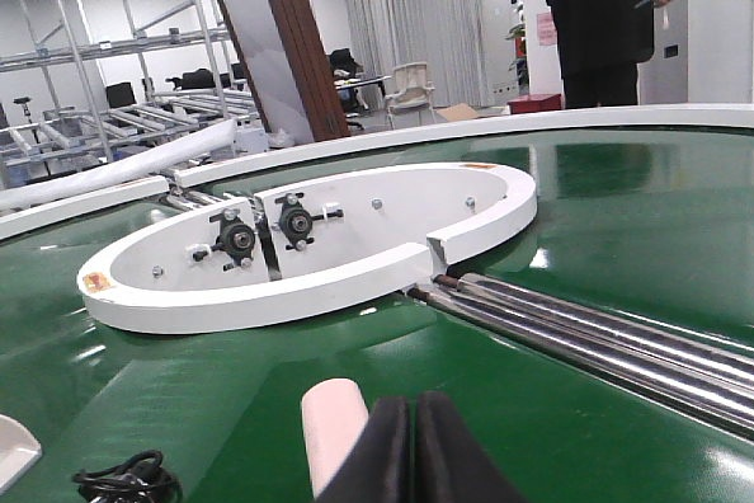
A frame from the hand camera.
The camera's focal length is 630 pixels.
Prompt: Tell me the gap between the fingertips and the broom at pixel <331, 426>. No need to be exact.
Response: 0.24 meters

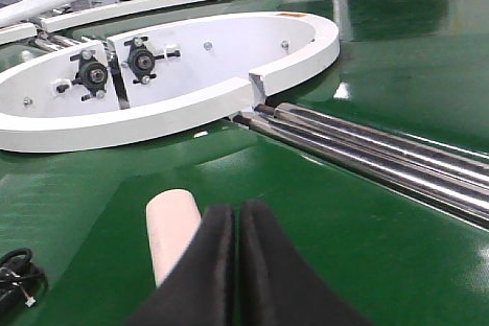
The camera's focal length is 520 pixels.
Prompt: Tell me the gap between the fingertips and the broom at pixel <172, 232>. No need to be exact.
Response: 0.24 meters

